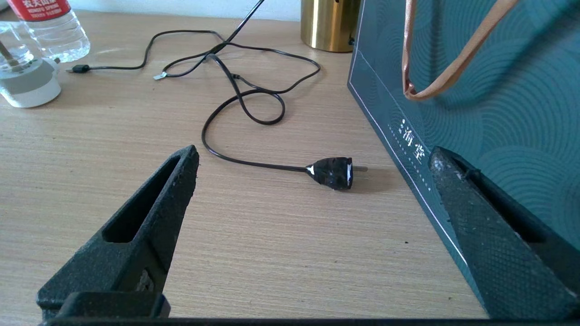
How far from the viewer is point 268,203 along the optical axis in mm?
276

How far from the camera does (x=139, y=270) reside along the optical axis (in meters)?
0.07

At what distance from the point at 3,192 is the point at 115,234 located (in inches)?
12.37

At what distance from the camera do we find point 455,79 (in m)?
0.18

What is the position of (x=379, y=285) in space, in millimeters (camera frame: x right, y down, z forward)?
(68, 94, 226)

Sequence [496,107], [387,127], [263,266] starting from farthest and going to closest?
1. [387,127]
2. [263,266]
3. [496,107]

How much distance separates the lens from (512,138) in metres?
0.18

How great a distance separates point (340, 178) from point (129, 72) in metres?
0.36

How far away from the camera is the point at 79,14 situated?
573 mm

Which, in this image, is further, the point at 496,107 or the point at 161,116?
the point at 161,116

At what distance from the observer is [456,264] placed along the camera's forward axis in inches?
9.37

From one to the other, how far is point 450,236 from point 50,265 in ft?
1.07

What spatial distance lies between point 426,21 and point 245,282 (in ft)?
0.82

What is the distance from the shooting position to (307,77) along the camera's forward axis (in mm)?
414

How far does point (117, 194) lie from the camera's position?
28.1cm

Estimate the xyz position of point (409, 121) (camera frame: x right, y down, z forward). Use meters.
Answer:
(0.113, -0.041, 0.280)

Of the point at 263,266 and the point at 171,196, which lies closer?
the point at 171,196

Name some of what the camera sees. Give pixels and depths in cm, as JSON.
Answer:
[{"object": "chunky plug", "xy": [333, 172], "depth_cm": 28.0}]
